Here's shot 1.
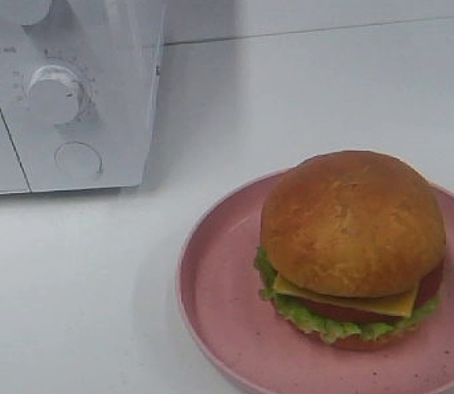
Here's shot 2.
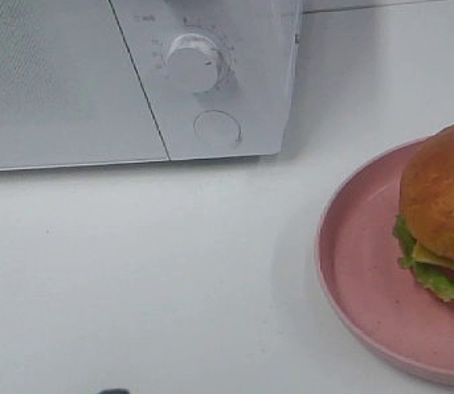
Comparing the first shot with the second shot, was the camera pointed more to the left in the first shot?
No.
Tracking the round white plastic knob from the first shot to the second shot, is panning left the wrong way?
Yes.
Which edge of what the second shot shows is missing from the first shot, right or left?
Left.
